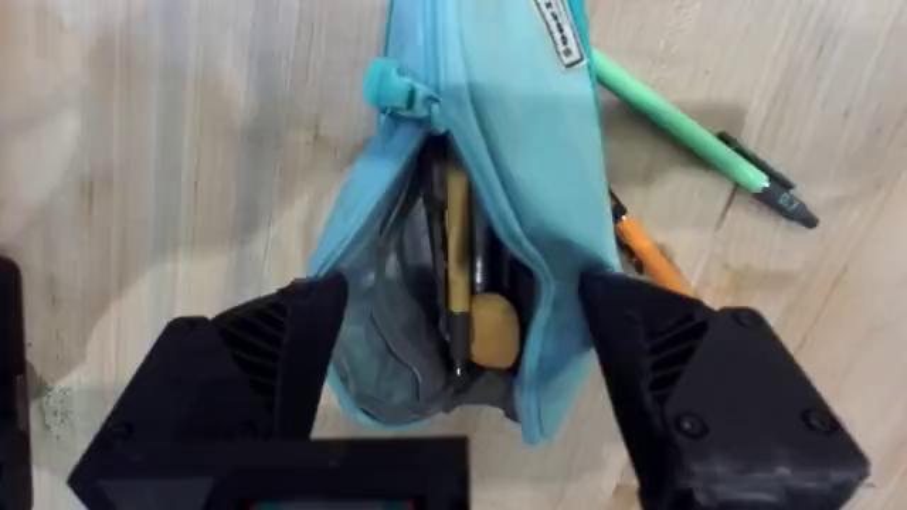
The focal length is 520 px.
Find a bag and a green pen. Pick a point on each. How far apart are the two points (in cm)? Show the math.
Bag: at (479, 82), depth ≈ 19.4 cm
Green pen: at (719, 149), depth ≈ 24.1 cm
Gap in the image plane ≈ 11.4 cm
Depth gap = 24.1 - 19.4 = 4.7 cm
Total distance = √(gap in the image plane² + depth gap²) = √(11.4² + 4.7²) = 12.3 cm
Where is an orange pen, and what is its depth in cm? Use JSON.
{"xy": [662, 271], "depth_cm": 26.1}
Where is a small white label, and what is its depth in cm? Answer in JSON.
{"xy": [564, 27], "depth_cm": 20.4}
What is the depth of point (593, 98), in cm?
20.4
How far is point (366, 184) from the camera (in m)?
0.204
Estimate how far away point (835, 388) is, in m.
0.278
